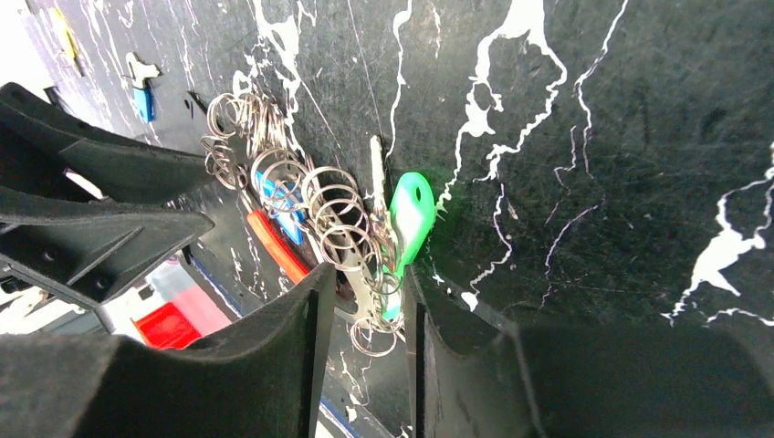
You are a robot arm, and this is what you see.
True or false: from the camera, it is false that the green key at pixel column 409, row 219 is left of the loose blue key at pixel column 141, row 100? true
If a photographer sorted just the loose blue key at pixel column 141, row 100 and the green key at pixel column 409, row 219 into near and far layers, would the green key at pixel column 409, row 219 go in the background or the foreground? the foreground
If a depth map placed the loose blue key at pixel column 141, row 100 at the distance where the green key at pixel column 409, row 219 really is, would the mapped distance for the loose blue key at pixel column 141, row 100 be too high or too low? too low
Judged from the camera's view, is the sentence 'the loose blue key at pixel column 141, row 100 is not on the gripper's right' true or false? true
